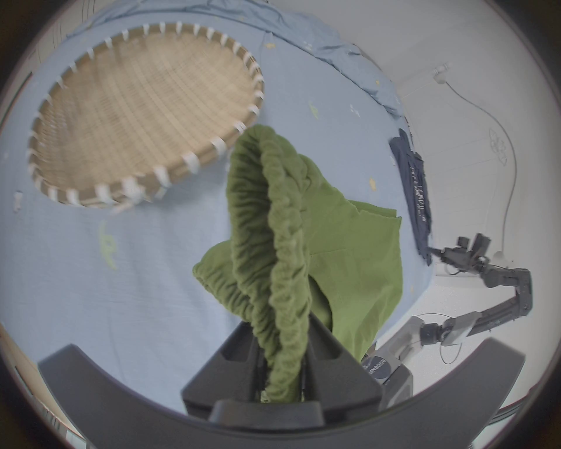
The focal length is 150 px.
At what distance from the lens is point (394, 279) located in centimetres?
33.5

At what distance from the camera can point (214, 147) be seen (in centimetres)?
10.2

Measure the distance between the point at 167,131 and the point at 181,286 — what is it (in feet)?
0.613

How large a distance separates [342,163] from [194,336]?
0.380 metres

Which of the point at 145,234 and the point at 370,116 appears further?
the point at 370,116

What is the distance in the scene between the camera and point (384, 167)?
1.317 feet

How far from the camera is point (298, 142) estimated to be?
241 mm

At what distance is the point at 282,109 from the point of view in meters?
0.233

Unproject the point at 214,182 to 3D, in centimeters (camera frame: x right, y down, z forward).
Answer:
(-7.9, -5.1, 16.9)

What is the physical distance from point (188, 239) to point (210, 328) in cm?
10.9

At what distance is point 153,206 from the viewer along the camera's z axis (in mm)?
135

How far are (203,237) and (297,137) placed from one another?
0.220m

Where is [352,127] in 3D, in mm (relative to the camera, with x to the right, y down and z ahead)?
(193, -258, 338)

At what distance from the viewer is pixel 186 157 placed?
9.0 cm

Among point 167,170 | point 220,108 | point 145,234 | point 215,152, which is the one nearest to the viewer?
point 167,170

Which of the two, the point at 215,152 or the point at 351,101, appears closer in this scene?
the point at 215,152

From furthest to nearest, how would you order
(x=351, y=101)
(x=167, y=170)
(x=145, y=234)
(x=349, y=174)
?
(x=351, y=101), (x=349, y=174), (x=145, y=234), (x=167, y=170)

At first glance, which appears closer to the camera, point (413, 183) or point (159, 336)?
point (159, 336)

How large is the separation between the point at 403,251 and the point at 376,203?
0.226m

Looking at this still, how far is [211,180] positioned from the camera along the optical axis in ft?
0.549

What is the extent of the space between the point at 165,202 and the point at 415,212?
756 millimetres

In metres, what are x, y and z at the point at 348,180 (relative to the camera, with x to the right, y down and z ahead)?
(0.142, -0.092, 0.293)

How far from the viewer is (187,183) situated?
0.154 metres
